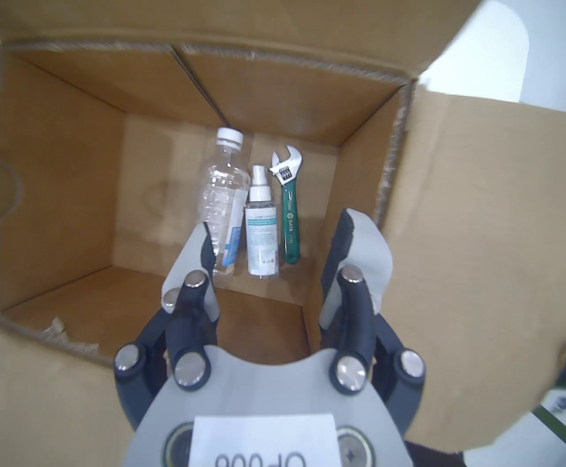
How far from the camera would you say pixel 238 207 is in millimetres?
254

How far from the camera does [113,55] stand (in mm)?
145

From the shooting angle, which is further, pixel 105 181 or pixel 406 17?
pixel 105 181

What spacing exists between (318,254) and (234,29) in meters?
0.24

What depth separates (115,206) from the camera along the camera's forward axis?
0.982 ft

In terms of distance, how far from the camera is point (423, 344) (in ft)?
0.41

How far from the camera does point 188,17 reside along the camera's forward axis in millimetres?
110

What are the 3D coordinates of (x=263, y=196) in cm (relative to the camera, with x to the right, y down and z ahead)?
(-1.6, -3.6, 26.1)

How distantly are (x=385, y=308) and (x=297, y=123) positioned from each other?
0.19 meters

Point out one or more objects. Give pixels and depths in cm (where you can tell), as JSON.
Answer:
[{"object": "small spray bottle", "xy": [261, 230], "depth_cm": 26.0}, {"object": "green-handled adjustable wrench", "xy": [290, 208], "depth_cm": 28.3}, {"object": "clear plastic bottle", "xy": [223, 194]}]

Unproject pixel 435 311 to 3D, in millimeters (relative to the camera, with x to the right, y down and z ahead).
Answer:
(97, 52, 124)

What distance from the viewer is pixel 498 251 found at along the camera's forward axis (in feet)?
0.39

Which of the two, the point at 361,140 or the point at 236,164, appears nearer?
the point at 361,140

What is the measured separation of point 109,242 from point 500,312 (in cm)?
42.3

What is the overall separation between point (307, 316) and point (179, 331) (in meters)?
0.22

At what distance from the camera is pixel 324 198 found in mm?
288

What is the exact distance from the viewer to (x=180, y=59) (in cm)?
14.4

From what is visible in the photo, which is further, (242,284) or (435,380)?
(242,284)
